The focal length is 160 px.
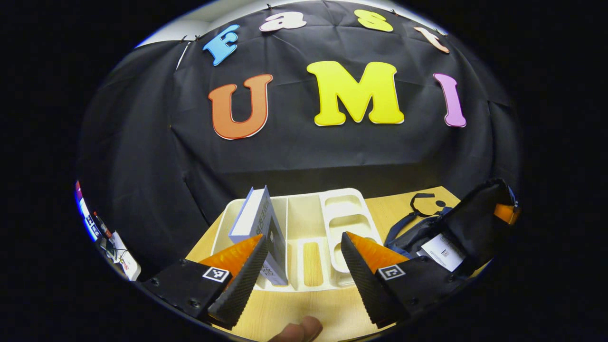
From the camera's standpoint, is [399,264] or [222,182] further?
[222,182]

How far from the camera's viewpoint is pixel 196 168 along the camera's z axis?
61.6 cm

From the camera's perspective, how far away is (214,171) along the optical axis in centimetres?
59.8

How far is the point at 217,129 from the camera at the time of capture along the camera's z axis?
0.53 m

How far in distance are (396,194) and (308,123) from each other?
0.51 m

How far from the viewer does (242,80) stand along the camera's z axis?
46.4 cm

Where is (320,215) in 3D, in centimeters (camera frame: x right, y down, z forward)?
(4.5, 12.5, 37.3)

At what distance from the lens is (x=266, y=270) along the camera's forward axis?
8.14 inches

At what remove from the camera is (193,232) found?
0.61 metres

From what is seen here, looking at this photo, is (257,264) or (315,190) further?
(315,190)

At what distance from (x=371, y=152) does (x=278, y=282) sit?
540 millimetres

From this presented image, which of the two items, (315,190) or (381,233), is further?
(315,190)

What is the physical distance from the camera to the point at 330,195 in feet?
1.13

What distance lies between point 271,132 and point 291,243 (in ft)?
1.44

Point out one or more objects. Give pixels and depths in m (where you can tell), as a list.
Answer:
- bookshelf [311,228]: 0.392 m
- white book [441,251]
- schoolbag [468,223]

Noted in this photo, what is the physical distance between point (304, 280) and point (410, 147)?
0.61 m

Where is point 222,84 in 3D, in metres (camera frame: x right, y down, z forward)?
(-0.349, -0.430, 0.468)

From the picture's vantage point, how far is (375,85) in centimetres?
41.5
